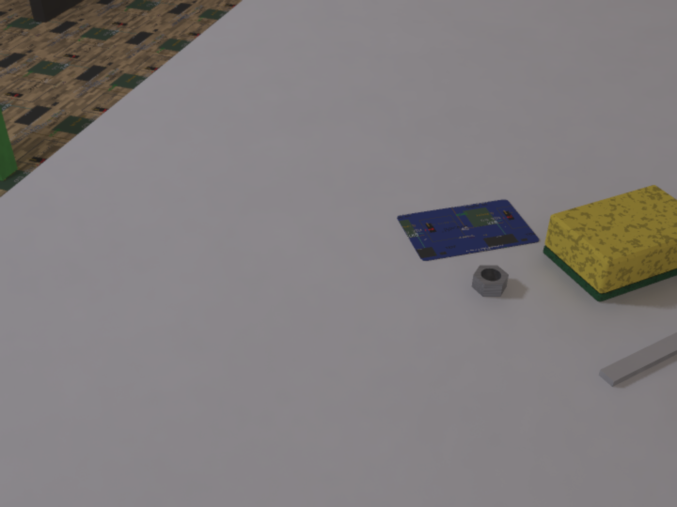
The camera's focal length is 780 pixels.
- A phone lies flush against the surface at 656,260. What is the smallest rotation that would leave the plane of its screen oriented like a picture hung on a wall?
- 0°
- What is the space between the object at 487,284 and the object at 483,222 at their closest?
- 25 mm
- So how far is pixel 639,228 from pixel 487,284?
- 105 mm
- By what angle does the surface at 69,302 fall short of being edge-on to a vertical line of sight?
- 90°
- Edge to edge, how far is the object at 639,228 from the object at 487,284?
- 42 mm
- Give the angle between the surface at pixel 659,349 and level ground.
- 0°
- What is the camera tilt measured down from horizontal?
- 37°
